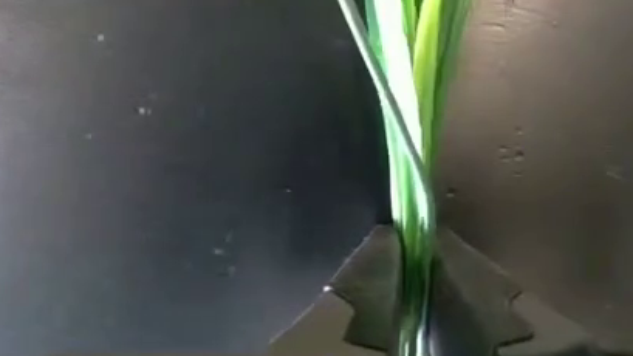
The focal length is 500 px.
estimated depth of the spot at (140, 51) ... 0.096 meters
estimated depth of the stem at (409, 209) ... 0.096 meters
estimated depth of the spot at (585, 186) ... 0.094 meters
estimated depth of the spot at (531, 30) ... 0.089 meters
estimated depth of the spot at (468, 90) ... 0.093 meters
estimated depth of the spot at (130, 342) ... 0.110 meters
